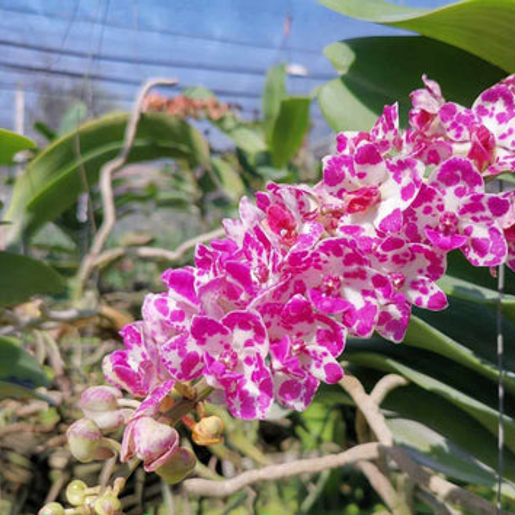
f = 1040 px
Give me the width of the orchid flower bud at 149,442, please. In inches, please.
The width across the orchid flower bud at 149,442 works out to 0.7 in.

